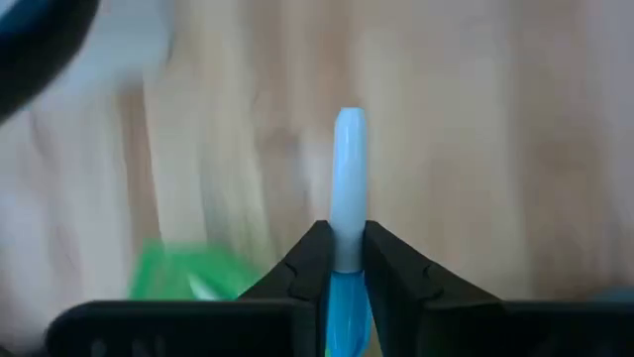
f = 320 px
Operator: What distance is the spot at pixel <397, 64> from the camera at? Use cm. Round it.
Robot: 21
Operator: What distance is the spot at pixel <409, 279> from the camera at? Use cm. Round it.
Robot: 7
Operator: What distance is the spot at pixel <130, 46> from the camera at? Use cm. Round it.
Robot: 27
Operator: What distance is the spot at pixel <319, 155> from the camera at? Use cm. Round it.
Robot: 23
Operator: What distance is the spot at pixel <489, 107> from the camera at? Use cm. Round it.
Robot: 20
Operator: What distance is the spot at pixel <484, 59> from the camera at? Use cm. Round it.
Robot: 20
